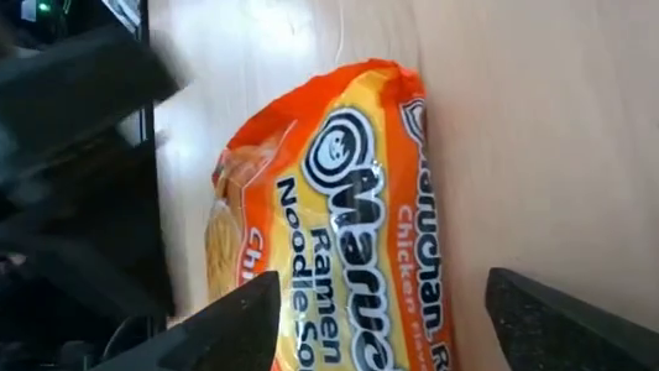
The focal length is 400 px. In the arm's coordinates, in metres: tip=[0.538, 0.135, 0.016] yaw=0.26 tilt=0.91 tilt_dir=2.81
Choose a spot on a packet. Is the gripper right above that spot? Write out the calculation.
Packet: pixel (327, 259)
Where the gripper would land: (392, 291)
Offset right in the image ≈ -0.008 m
Offset up in the image ≈ 0.008 m
Image right, in the arm's axes = (cos(yaw), sin(yaw)) = (cos(0.26), sin(0.26)) = (0.966, 0.257)
Image up, in the arm's axes = (-sin(yaw), cos(yaw)) = (-0.257, 0.966)
Move = offset right × image right + offset up × image up = -0.008 × (0.966, 0.257) + 0.008 × (-0.257, 0.966) = (-0.010, 0.006) m
Target = tip + move = (0.538, 0.135) + (-0.010, 0.006) = (0.528, 0.141) m
Distance to move = √((-0.010)² + 0.006²) = 0.012 m
Lined up (within 0.02 m)? 0.012 < 0.02, so yes
